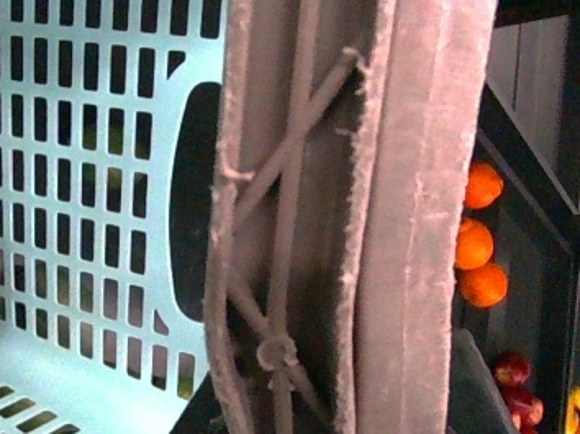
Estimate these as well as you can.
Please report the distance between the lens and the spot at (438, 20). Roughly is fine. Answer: 72 millimeters
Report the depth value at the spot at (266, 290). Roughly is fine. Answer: 72 millimeters
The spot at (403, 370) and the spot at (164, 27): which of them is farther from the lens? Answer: The spot at (164, 27)
